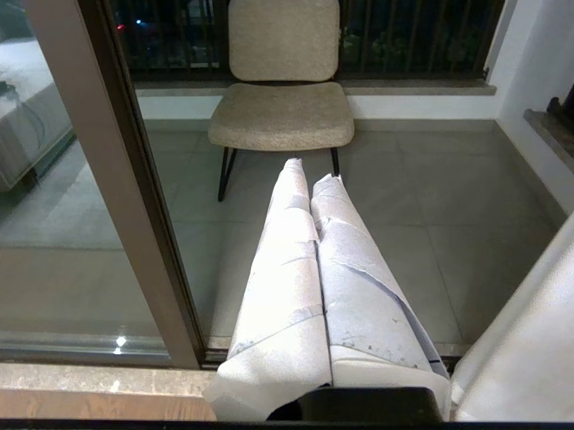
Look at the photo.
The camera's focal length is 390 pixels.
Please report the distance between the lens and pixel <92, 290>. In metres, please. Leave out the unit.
1.08
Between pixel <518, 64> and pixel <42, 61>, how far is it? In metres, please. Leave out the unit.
2.24
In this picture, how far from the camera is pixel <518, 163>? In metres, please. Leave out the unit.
2.01
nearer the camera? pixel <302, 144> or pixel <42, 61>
pixel <42, 61>
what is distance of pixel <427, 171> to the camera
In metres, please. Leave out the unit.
2.02
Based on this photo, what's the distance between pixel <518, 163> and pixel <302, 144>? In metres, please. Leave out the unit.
1.16
